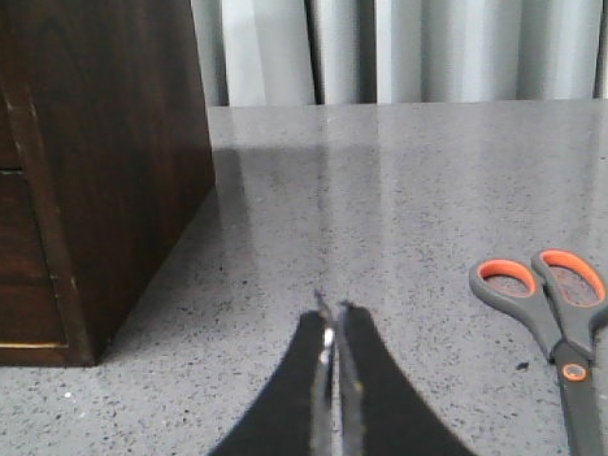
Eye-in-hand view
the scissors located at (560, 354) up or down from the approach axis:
down
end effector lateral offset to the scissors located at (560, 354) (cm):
right by 11.5
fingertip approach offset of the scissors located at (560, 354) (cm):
16.9
